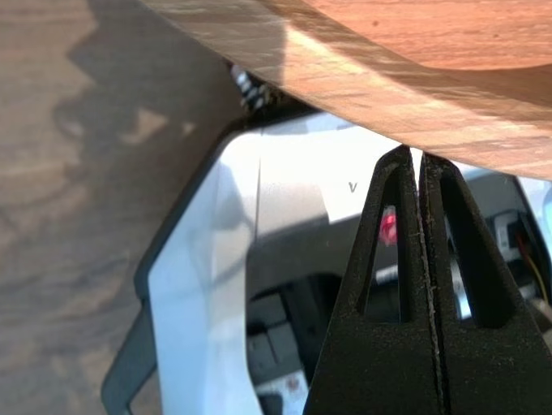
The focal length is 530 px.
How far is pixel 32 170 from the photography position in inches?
27.51

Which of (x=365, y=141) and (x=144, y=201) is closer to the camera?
(x=365, y=141)

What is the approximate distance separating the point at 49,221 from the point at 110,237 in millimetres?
72

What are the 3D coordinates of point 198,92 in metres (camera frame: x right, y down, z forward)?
(-0.094, -0.145, 0.687)

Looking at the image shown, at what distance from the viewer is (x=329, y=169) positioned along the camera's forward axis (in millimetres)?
453

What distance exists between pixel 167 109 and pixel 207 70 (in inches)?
2.73

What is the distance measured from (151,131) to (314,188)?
12.28 inches

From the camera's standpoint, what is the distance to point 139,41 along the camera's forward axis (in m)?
0.663

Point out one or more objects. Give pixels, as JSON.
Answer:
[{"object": "drawer", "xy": [501, 135]}]

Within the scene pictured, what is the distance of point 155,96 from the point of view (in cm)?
68.4

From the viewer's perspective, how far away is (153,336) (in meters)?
0.521

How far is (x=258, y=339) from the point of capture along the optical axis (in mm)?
548

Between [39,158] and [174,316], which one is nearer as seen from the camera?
[174,316]

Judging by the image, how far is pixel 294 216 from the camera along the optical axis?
0.469m

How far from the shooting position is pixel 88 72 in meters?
0.670

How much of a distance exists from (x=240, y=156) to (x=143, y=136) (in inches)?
11.26

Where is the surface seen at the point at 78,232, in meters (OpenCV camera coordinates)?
(-0.244, 0.030, 0.727)
